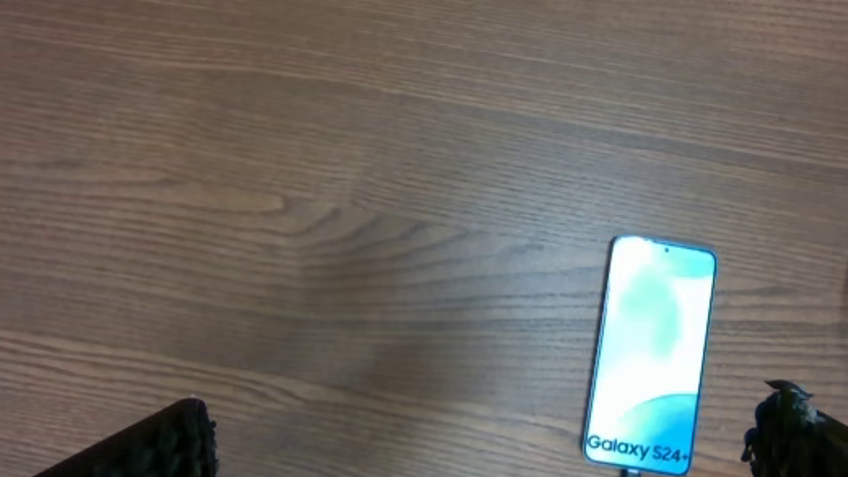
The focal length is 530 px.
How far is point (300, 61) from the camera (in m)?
0.384
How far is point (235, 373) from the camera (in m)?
0.362
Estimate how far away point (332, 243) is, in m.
0.373
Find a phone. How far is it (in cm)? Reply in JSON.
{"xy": [646, 386], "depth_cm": 36.4}
